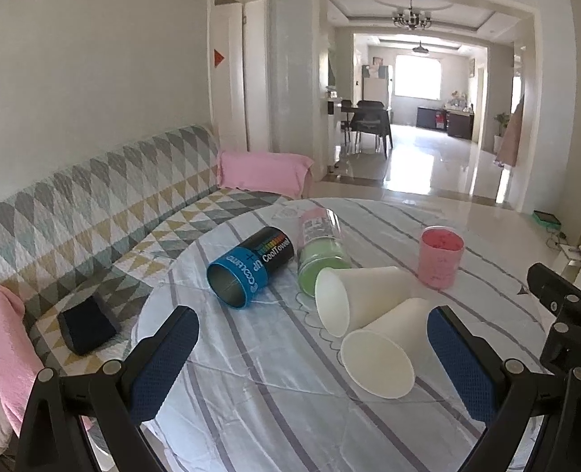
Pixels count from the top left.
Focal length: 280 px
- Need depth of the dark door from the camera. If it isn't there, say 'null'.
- null
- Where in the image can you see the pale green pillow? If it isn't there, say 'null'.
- null
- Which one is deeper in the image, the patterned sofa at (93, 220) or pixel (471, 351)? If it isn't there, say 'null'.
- The patterned sofa at (93, 220)
